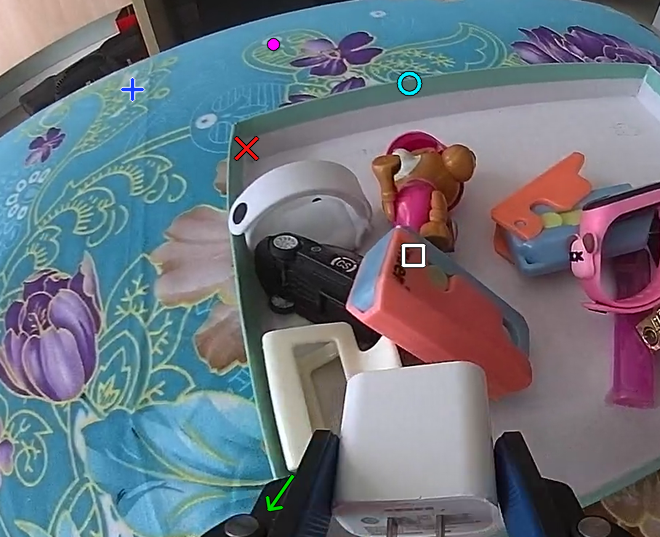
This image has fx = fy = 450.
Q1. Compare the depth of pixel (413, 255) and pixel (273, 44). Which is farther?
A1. pixel (273, 44)

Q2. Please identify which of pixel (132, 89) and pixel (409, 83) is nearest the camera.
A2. pixel (409, 83)

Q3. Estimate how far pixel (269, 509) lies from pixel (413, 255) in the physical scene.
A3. approx. 89 mm

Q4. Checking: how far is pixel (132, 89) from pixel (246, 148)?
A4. approx. 161 mm

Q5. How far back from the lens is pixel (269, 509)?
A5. approx. 80 mm

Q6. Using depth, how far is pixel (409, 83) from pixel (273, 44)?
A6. approx. 147 mm

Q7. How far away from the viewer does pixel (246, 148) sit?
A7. approx. 250 mm

